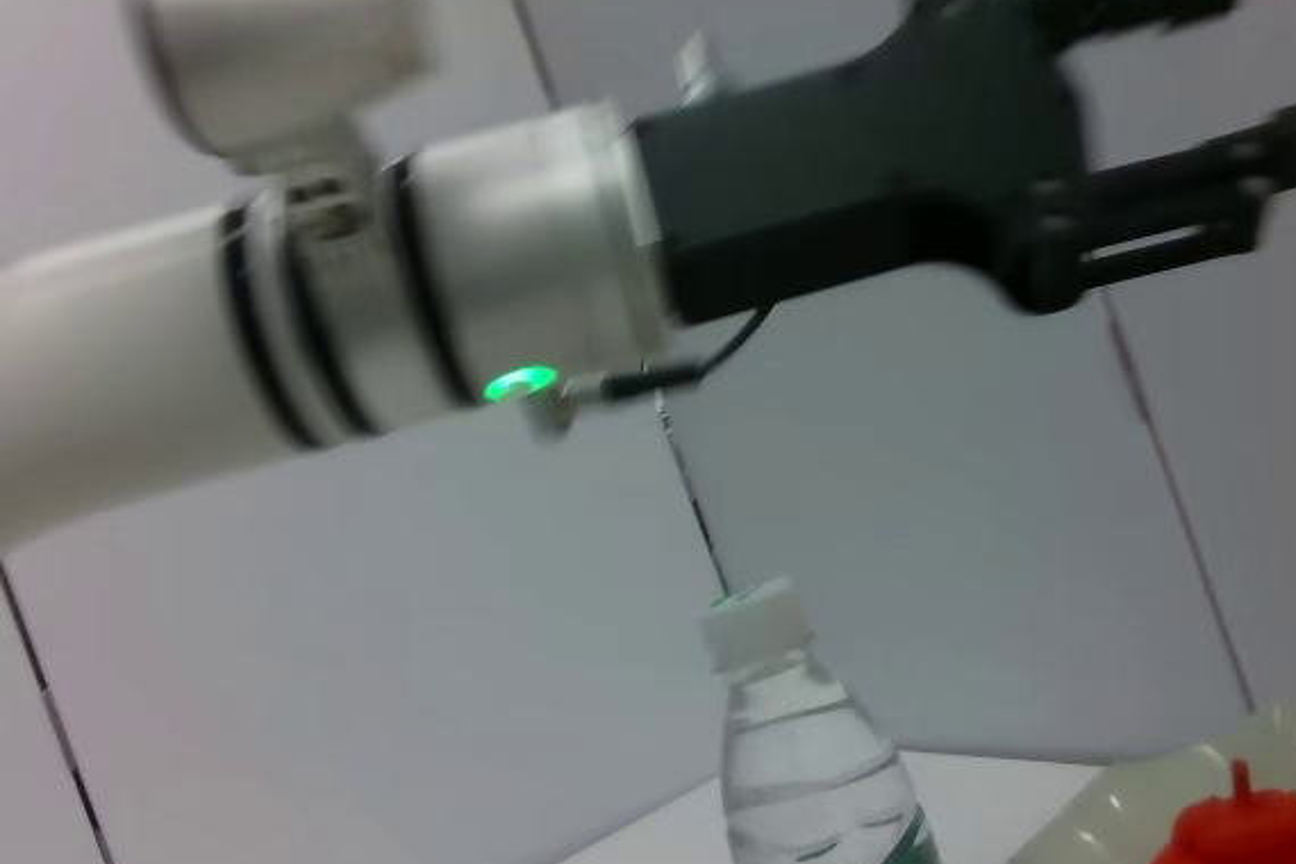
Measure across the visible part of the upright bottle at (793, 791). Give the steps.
True size: about 5.6 cm
Edge pixels: (724, 815), (899, 757)
Size in the image = sqrt((899 - 724)^2 + (815 - 757)^2) = 184 px
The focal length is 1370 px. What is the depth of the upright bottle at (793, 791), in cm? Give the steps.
Depth = focal length * true size / size in the image = 1370 * 5.6 / 184 = 41.7 cm
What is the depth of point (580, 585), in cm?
90.4
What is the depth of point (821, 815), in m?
0.40
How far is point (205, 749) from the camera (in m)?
0.78
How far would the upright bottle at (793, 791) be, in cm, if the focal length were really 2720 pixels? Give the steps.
Depth = focal length * true size / size in the image = 2720 * 5.6 / 184 = 82.8 cm
